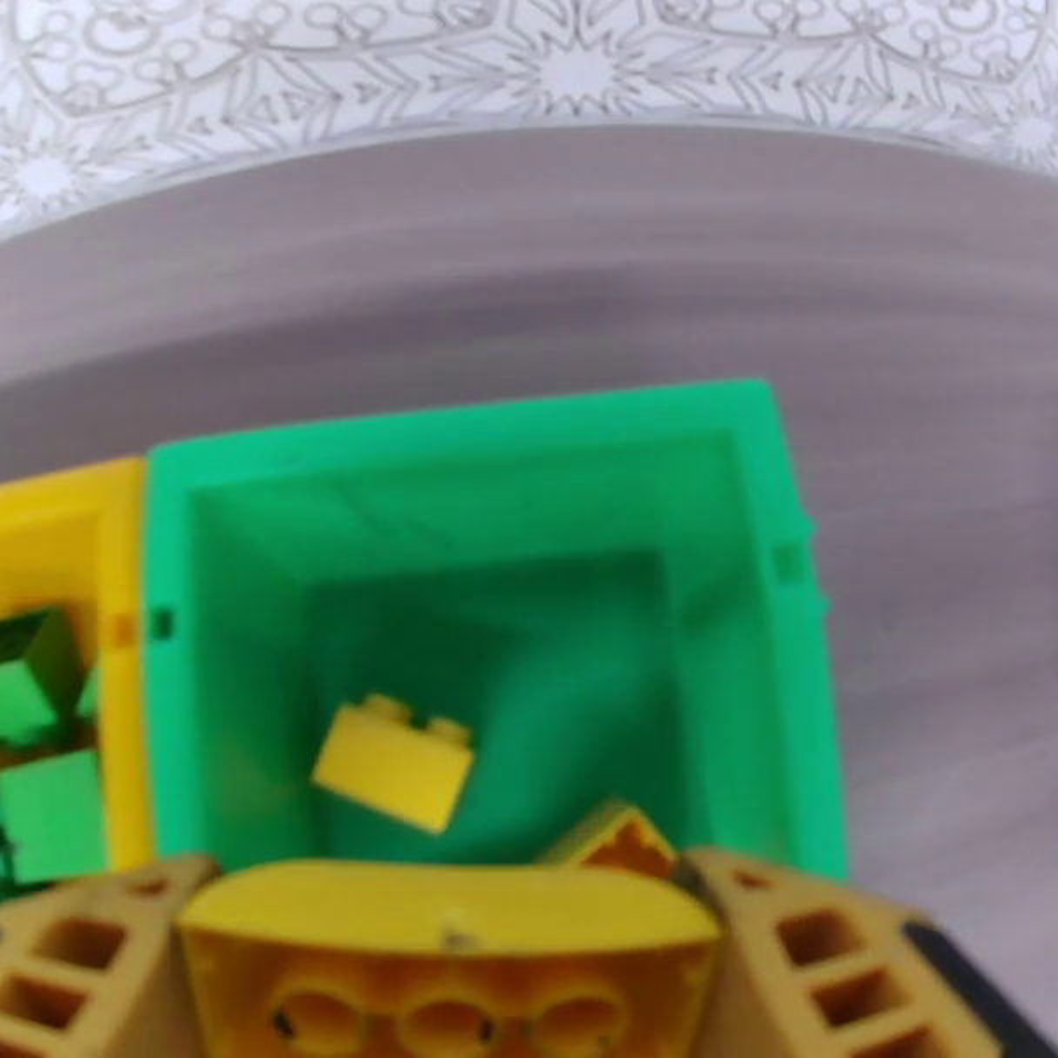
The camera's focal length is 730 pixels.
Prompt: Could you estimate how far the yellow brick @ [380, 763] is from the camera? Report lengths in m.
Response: 0.154m

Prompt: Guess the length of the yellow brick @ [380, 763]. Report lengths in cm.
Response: 3.2cm

